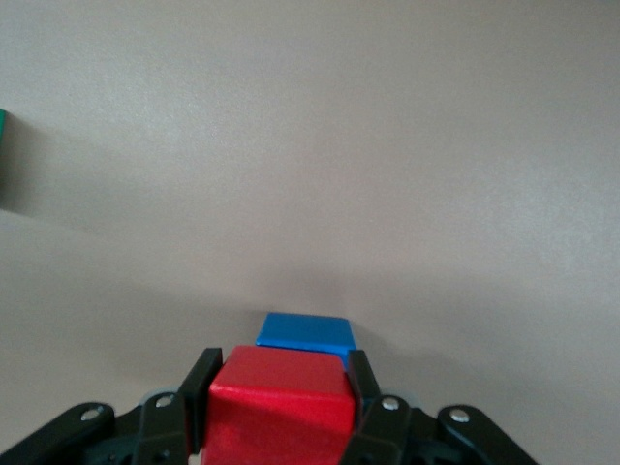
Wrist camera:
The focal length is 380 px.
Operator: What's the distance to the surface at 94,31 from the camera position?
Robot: The surface at 94,31 appears at a camera distance of 8 in.
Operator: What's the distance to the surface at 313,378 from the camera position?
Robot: The surface at 313,378 appears at a camera distance of 5 in.
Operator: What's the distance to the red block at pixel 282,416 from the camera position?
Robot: The red block at pixel 282,416 appears at a camera distance of 5 in.
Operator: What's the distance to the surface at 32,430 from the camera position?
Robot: The surface at 32,430 appears at a camera distance of 9 in.
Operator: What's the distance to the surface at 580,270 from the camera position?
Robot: The surface at 580,270 appears at a camera distance of 9 in.
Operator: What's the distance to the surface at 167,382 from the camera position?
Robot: The surface at 167,382 appears at a camera distance of 9 in.
